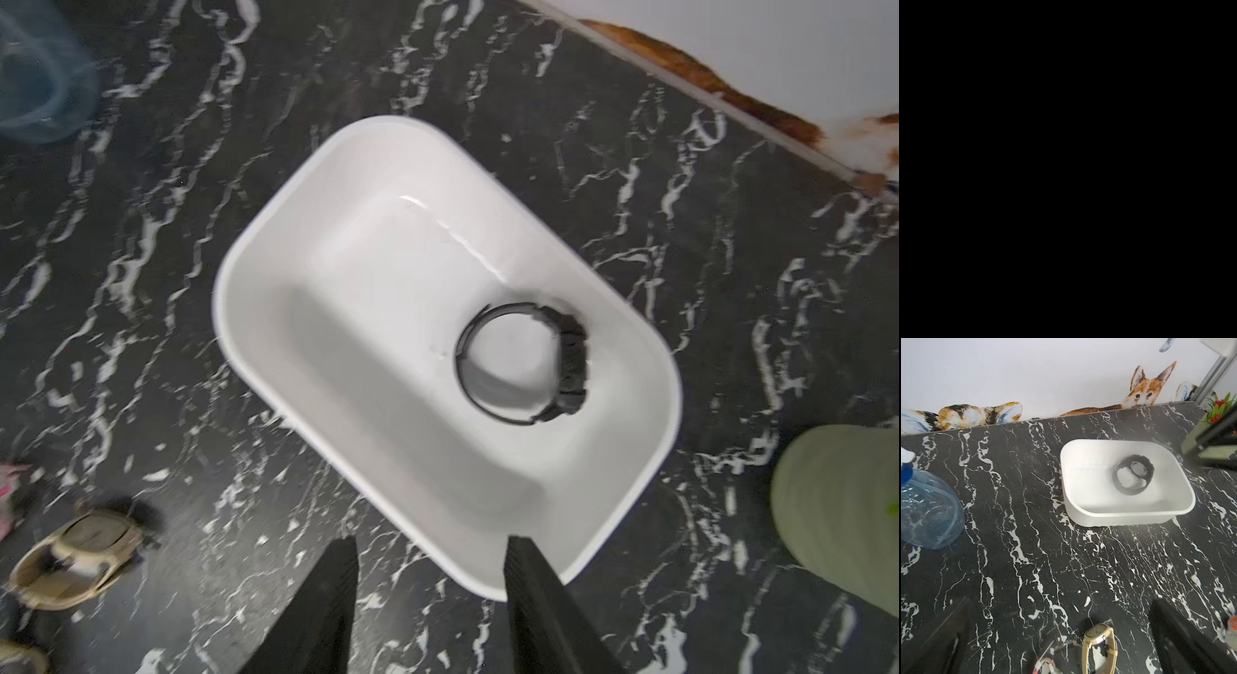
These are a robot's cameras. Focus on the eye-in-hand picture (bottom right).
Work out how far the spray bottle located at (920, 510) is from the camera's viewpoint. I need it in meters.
0.227 m
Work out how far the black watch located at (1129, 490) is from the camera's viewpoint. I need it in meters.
0.382 m
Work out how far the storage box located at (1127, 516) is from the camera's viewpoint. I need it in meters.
0.303 m
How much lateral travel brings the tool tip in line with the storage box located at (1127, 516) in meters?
right: 0.107 m
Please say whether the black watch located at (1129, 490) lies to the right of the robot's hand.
yes
